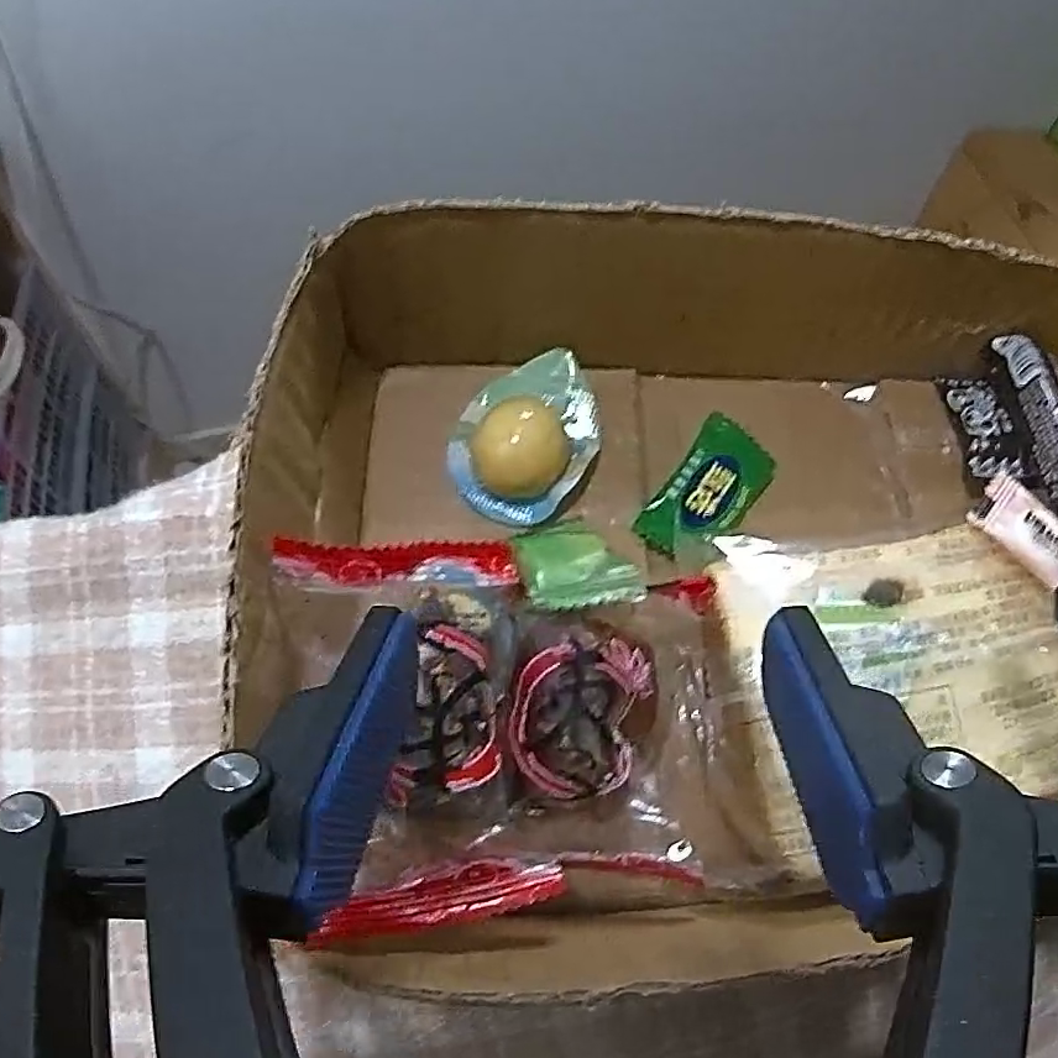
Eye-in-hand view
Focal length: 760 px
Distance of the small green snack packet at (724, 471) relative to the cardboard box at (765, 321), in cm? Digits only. 4.5
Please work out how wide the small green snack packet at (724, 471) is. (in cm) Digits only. 2.3
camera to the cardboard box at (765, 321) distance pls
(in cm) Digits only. 21.5
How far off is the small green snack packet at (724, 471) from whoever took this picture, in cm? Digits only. 21.2
